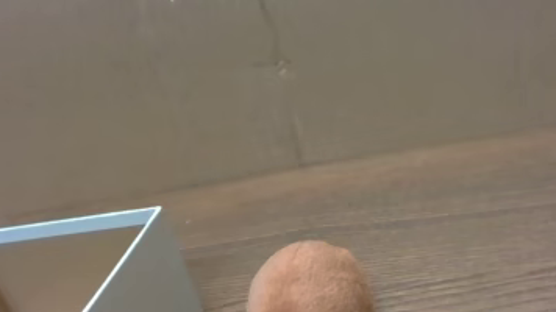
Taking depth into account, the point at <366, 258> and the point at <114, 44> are 38.9 centimetres apart.
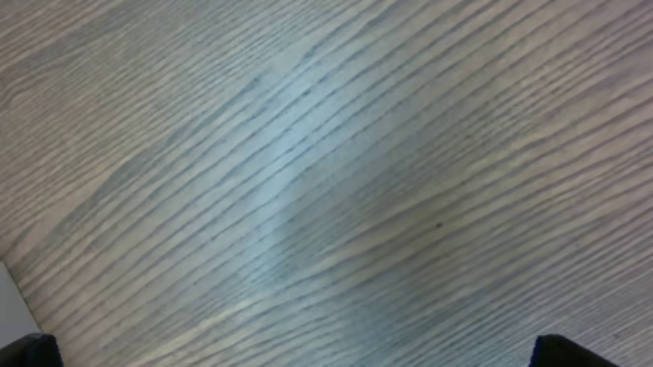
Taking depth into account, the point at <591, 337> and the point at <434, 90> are 18.3 centimetres apart.
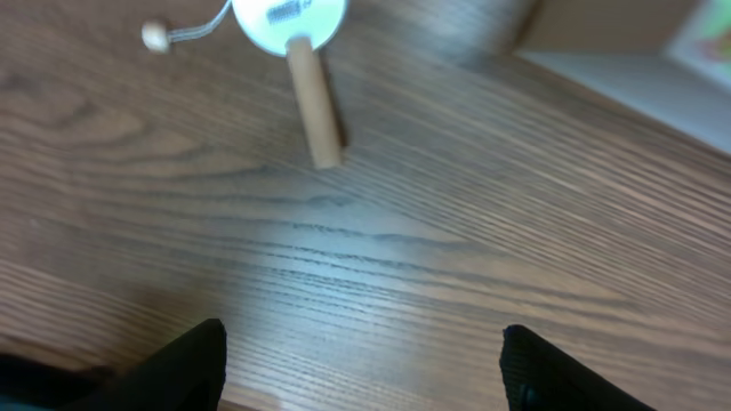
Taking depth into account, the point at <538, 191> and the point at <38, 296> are 31.7 centimetres apart.
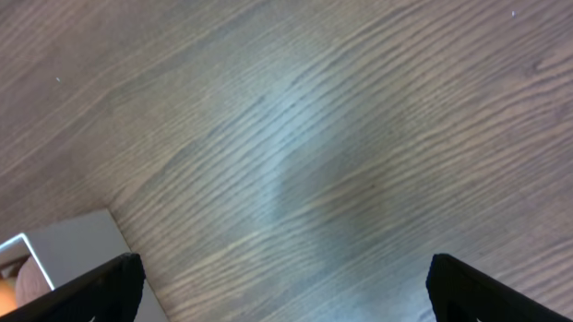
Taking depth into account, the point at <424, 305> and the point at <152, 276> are 30.3 centimetres apart.
